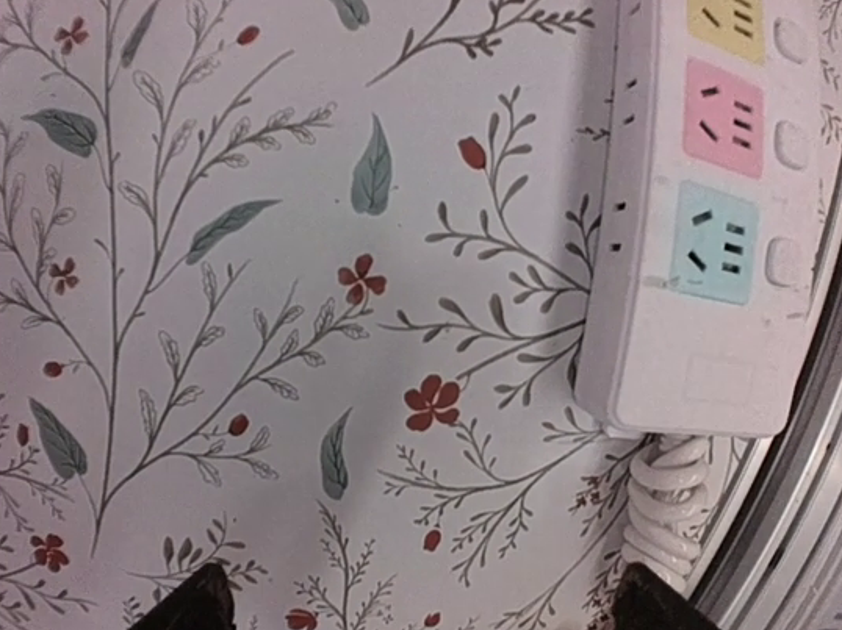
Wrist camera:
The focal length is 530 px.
**Question:** Align with the yellow cube socket: left or right?
**Answer:** right

**Question:** you need to point at the yellow cube socket - up or down in your camera picture?
**Answer:** up

**Question:** what's the forward distance to the yellow cube socket from the fingertips along the gripper's axis
**Answer:** approx. 11.0 centimeters

